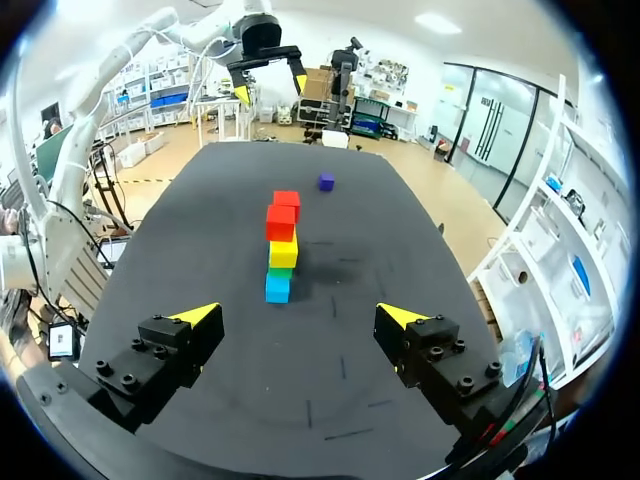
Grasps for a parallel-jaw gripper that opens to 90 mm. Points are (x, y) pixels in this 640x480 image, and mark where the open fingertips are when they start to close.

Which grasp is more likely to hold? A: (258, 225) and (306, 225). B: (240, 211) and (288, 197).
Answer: A

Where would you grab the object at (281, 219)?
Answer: [[258, 232], [305, 235]]

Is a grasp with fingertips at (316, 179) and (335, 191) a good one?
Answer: Yes

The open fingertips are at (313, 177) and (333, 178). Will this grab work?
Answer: No

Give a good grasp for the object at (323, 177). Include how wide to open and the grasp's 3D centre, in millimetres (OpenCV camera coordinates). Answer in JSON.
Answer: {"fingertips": [[315, 184], [335, 185]], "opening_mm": 52, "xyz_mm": [47, -117, 509]}

